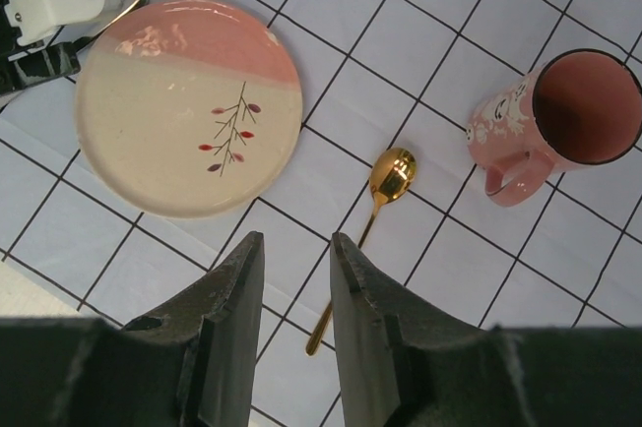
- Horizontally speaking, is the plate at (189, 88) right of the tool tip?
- Nope
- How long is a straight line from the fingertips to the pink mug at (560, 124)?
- It's 32.9 cm.
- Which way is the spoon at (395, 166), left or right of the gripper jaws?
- Right, as far as I can tell.
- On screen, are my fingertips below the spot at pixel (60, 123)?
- Yep.
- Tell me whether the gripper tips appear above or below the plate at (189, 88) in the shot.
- The gripper tips appear below the plate at (189, 88) in the shot.
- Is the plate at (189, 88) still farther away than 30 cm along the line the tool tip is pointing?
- Nope
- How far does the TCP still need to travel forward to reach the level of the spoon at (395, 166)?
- The spoon at (395, 166): 18.0 cm.
